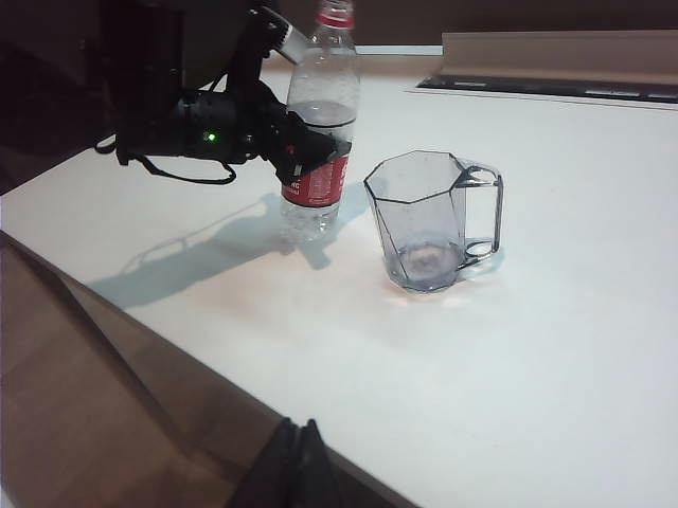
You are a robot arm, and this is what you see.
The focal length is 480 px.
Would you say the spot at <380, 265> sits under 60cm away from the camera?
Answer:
yes
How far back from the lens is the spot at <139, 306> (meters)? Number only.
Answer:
0.506
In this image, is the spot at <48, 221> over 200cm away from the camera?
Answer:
no
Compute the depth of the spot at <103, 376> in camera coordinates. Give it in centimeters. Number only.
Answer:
151.9
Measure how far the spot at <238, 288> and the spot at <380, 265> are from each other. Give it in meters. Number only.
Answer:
0.147
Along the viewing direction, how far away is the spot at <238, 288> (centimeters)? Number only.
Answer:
49.0
